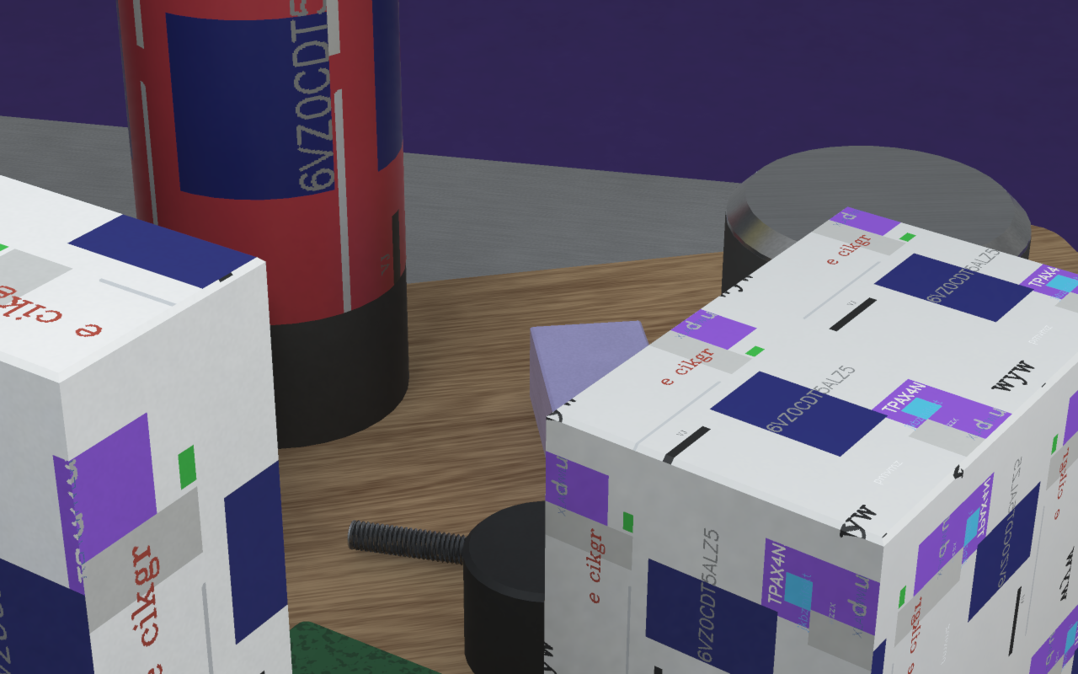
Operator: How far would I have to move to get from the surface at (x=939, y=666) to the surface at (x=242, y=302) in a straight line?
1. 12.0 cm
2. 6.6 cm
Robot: 1
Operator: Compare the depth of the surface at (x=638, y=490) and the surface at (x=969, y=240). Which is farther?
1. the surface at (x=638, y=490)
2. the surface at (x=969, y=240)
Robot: 2
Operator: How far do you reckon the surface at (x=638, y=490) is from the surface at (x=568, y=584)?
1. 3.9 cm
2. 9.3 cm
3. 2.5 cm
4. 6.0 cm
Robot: 3
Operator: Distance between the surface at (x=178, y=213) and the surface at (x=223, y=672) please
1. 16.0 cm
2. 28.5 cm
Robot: 2
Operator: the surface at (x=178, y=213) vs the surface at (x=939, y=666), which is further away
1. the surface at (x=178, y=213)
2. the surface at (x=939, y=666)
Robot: 1
